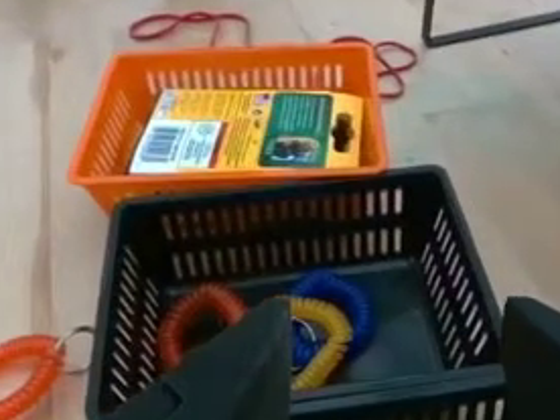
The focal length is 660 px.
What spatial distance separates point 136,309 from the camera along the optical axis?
29.2 centimetres

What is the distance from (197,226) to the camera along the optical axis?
0.314 metres

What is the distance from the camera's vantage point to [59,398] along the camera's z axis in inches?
11.86

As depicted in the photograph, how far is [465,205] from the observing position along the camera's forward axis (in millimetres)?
365

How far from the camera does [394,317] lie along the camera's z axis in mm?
312

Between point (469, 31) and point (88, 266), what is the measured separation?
32.5 centimetres

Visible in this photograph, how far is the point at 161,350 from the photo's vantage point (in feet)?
0.980

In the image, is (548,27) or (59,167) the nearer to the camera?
(59,167)

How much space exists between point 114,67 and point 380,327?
0.692ft

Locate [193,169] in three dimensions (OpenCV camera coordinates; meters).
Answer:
(-0.042, -0.020, 0.333)

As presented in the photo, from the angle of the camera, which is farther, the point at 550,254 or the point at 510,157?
the point at 510,157

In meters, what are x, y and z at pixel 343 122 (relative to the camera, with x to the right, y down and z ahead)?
(0.035, -0.047, 0.351)

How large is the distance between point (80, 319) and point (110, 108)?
0.380 feet

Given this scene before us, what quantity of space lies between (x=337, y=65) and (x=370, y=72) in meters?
0.031

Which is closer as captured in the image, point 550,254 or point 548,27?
point 550,254

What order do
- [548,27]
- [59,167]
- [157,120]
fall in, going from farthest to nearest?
[548,27] → [59,167] → [157,120]

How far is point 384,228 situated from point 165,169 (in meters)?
0.113

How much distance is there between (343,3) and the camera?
53.6 cm

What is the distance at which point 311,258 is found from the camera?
33.0 centimetres

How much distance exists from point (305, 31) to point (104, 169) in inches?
9.02

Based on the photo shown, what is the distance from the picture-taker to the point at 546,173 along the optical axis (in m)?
0.378

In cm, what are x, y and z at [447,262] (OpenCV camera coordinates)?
(7.5, 2.4, 28.9)

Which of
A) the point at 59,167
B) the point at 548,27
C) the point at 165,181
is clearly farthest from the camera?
the point at 548,27
